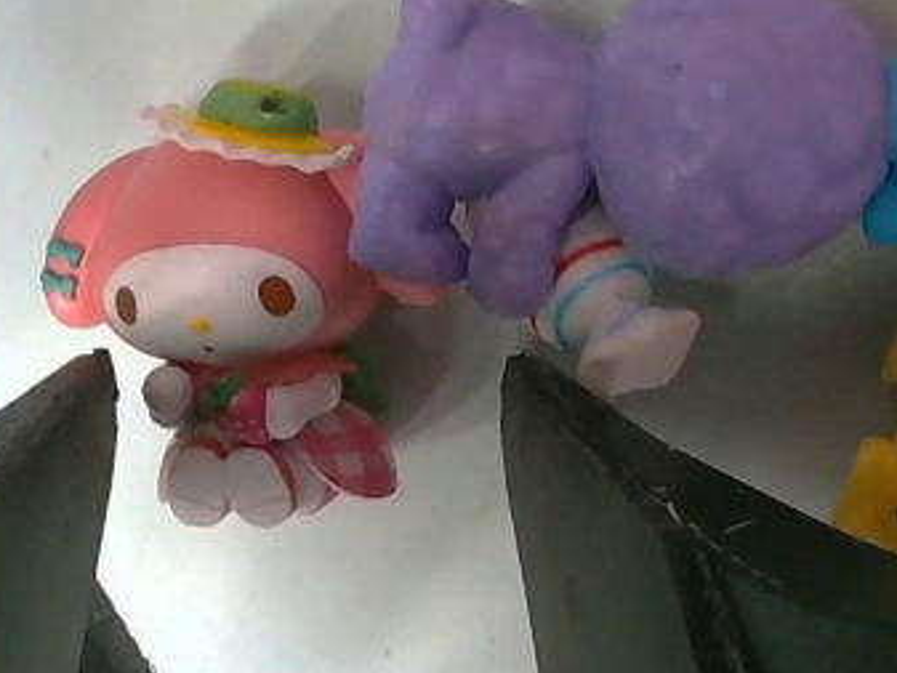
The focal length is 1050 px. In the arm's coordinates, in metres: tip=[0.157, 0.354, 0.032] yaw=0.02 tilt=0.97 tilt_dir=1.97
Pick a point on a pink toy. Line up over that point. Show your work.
Pink toy: pixel (200, 248)
Spot straight below the gripper: (307, 375)
Offset right in the image ≈ -0.003 m
Offset up in the image ≈ 0.018 m
Image right, in the arm's axes = (cos(yaw), sin(yaw)) = (cos(0.02), sin(0.02)) = (1.000, 0.020)
Image up, in the arm's axes = (-sin(yaw), cos(yaw)) = (-0.020, 1.000)
Move = offset right × image right + offset up × image up = -0.003 × (1.000, 0.020) + 0.018 × (-0.020, 1.000) = (-0.003, 0.018) m
New position = tip + move = (0.157, 0.354) + (-0.003, 0.018) = (0.154, 0.372) m
Distance to move = √((-0.003)² + 0.018²) = 0.018 m
Lined up before moving (within 0.02 m)? 0.018 < 0.02, so yes
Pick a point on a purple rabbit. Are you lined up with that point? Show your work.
Purple rabbit: pixel (738, 118)
Spot straight below the gripper: (307, 375)
Offset right in the image ≈ 0.061 m
Offset up in the image ≈ 0.031 m
Image right, in the arm's axes = (cos(yaw), sin(yaw)) = (cos(0.02), sin(0.02)) = (1.000, 0.020)
Image up, in the arm's axes = (-sin(yaw), cos(yaw)) = (-0.020, 1.000)
Move = offset right × image right + offset up × image up = 0.061 × (1.000, 0.020) + 0.031 × (-0.020, 1.000) = (0.060, 0.032) m
New position = tip + move = (0.157, 0.354) + (0.060, 0.032) = (0.217, 0.386) m
Distance to move = √(0.060² + 0.032²) = 0.068 m
Lined up (within 0.02 m)? 0.068 ≥ 0.02, so no
